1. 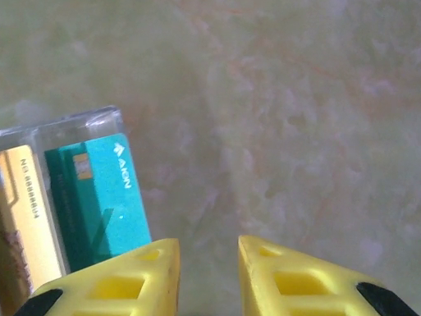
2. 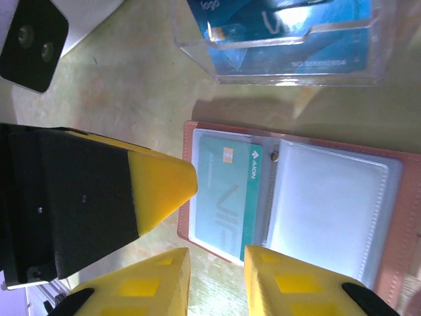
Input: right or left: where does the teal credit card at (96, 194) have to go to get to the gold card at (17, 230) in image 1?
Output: Left
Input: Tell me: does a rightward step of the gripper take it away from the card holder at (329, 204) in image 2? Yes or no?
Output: No
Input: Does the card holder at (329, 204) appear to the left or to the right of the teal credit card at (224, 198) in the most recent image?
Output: Right
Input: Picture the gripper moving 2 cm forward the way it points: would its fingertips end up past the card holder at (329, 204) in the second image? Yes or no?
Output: No
